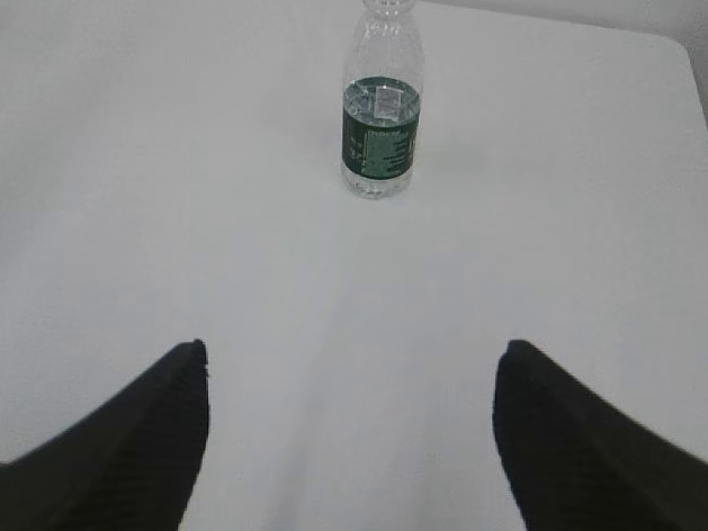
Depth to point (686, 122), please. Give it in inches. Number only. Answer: 20.8
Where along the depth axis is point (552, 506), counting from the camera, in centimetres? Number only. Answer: 9.3
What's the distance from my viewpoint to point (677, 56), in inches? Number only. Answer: 23.2
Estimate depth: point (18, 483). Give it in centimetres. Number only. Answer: 7.0
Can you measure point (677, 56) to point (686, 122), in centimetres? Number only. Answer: 11.0
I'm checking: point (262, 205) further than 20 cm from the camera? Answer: yep
